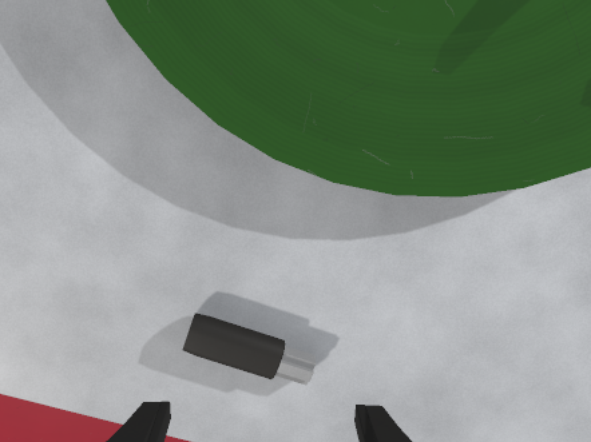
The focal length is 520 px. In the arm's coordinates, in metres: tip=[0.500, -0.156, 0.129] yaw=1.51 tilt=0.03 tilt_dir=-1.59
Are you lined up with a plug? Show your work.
Plug: pixel (248, 350)
Spot straight below the gripper: (272, 279)
Error right in the image ≈ -0.009 m
Error up in the image ≈ -0.028 m
Image right, in the arm's axes = (cos(yaw), sin(yaw)) = (cos(1.51), sin(1.51)) = (0.061, 0.998)
Image up, in the arm's axes = (-sin(yaw), cos(yaw)) = (-0.998, 0.061)
Move = error right * image right + error up * image up = -0.009 * (0.061, 0.998) + (-0.028) * (-0.998, 0.061) = (0.027, -0.011) m
Goal = tip + move = (0.500, -0.156) + (0.027, -0.011) = (0.527, -0.167) m
Length of the move = sqrt(0.027^2 + (-0.011)^2) = 0.029 m
Lined up (within 0.02 m)? 0.029 >= 0.02, so no
